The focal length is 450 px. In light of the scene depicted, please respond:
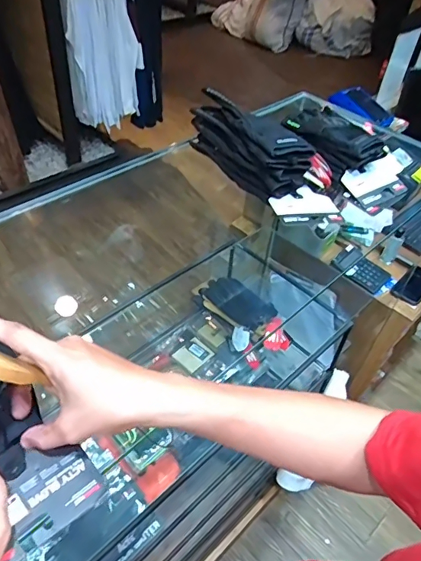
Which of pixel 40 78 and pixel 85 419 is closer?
pixel 85 419

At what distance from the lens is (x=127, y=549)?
89.2 centimetres

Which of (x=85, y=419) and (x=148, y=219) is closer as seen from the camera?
(x=85, y=419)

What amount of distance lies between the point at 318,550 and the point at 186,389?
4.354 feet

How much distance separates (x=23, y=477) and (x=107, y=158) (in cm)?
243.7

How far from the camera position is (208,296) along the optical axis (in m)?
1.081

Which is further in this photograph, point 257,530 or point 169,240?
point 169,240

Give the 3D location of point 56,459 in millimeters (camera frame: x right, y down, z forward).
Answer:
(-137, 159, 396)

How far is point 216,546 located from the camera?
4.385ft

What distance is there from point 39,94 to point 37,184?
1.533 feet

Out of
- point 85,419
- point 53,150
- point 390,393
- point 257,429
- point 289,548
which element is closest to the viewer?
point 85,419

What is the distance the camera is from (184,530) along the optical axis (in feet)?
4.213

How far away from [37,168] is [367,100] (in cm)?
199.0

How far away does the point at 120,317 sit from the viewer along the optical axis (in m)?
1.166

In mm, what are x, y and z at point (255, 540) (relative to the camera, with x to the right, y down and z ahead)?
(141, 824, 1414)

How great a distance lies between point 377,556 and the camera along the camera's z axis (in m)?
1.407

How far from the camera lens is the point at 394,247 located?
1233 millimetres

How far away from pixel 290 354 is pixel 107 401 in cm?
103.4

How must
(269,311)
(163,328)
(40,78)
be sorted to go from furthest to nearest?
1. (40,78)
2. (163,328)
3. (269,311)

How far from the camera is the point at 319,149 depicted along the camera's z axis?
28.66 inches

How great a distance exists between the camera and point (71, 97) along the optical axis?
231.6cm

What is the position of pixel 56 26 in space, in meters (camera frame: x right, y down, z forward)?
(-0.710, -1.170, 2.056)

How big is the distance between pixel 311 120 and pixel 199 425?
56.1 centimetres
